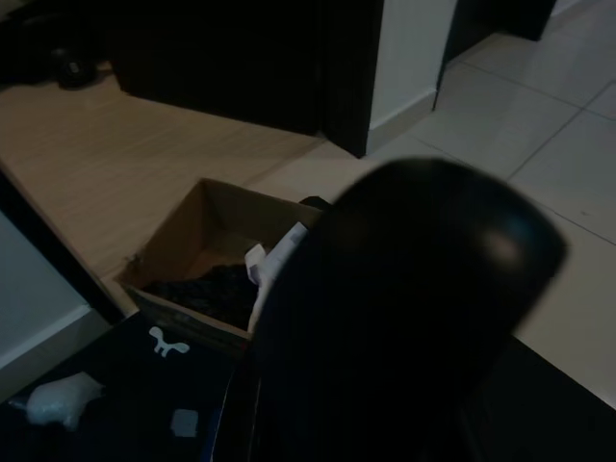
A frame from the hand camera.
Tell me whether pixel (16, 185) is closer to the camera than pixel (299, 144). Answer: yes
How much distance lies between pixel (384, 109) and pixel (280, 244), point to point? [mm] Answer: 511
Is pixel (567, 222) less than 1800 mm away from where the picture was taken? Answer: yes
Tell me the distance from the camera to pixel (369, 45). [mm] Answer: 841
Are the camera and pixel (280, 244) less than 1400 mm apart? Answer: yes
Range to pixel (372, 148)? [mm] Answer: 1049
What's the z-distance of pixel (384, 109) from the camera? [mm] Answer: 1001
